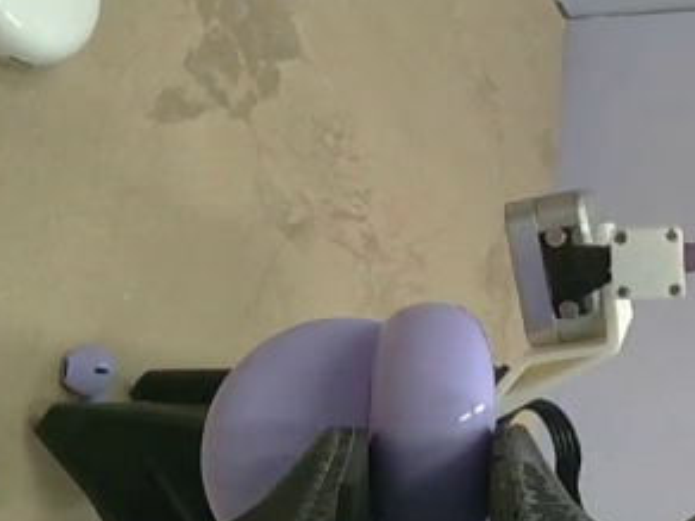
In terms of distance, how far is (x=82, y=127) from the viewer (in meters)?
0.32

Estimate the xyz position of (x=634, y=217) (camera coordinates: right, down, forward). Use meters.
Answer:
(0.278, -0.042, 0.874)

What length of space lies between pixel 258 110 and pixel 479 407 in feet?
0.97

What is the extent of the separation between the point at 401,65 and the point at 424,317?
424mm

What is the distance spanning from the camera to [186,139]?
0.37 m

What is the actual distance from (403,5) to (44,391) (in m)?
0.35

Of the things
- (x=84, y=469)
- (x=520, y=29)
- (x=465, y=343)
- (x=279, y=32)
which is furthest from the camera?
(x=520, y=29)

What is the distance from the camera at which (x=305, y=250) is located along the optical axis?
1.492 ft

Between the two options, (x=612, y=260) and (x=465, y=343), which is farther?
(x=612, y=260)

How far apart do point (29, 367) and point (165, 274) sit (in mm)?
71

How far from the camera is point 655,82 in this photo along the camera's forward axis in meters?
0.91

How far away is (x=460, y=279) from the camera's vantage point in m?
0.65

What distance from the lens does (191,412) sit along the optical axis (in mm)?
280

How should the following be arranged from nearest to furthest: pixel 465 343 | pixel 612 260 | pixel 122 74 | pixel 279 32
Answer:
pixel 465 343 → pixel 612 260 → pixel 122 74 → pixel 279 32

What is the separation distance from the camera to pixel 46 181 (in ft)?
1.01

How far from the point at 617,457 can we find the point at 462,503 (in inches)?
29.04

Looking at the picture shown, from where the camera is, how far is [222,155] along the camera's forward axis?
393 millimetres

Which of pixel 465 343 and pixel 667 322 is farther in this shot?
pixel 667 322

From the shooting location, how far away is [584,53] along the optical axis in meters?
0.95

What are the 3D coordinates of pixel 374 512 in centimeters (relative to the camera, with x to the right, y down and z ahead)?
(0.4, 3.8, 14.0)

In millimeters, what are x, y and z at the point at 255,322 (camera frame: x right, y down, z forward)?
(-39, 27, 415)

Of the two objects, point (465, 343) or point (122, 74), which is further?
point (122, 74)

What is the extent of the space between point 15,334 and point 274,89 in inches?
7.04
